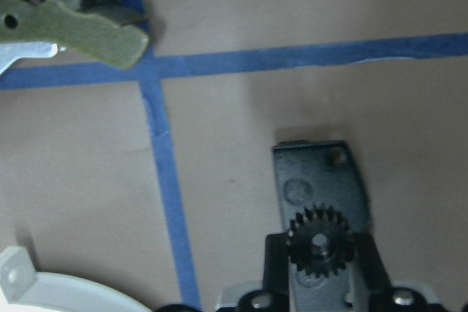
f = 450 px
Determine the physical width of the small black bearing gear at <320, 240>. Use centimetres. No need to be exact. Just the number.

2

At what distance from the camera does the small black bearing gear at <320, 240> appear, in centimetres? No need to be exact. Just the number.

15

